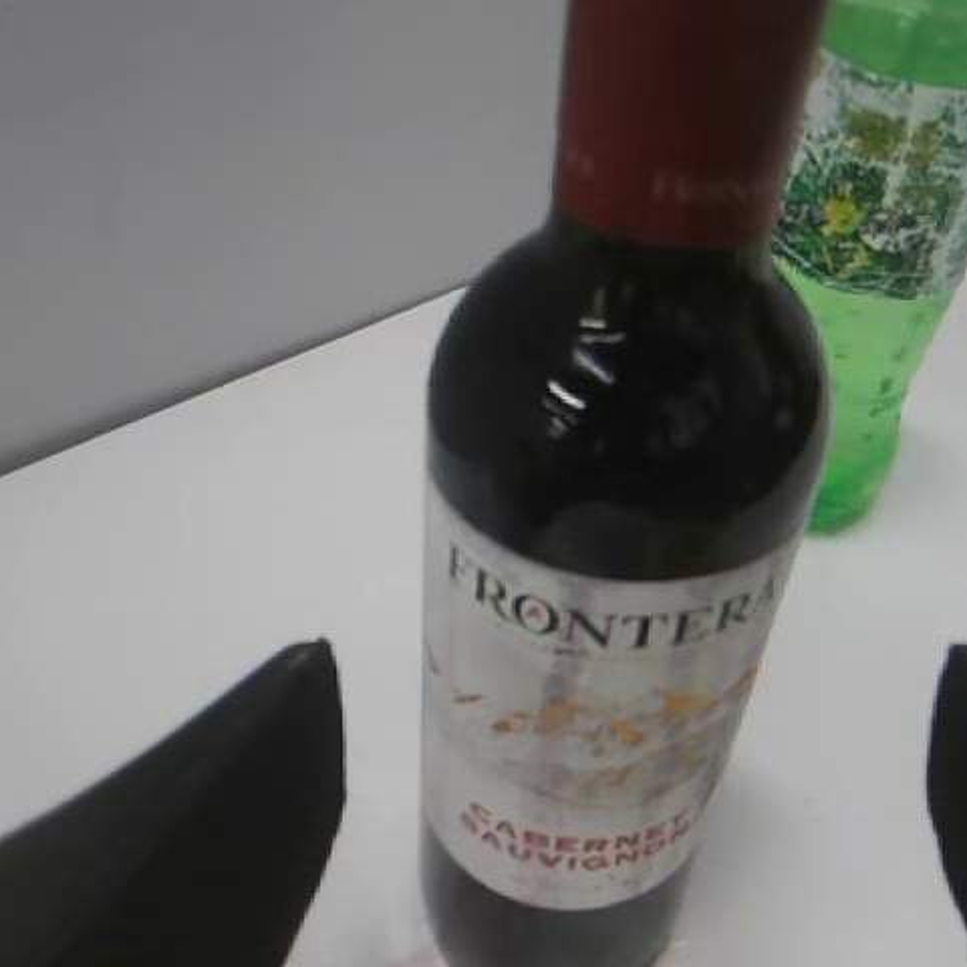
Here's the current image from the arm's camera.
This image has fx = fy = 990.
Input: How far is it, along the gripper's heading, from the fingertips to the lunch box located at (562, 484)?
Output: Can't see any lunch box.
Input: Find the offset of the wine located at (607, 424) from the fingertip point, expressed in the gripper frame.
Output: Left by 3 millimetres, up by 34 millimetres and forward by 11 millimetres.
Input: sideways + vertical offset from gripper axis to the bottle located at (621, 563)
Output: Left by 2 millimetres and up by 16 millimetres.
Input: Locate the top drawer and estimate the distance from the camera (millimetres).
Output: No top drawer in this image.
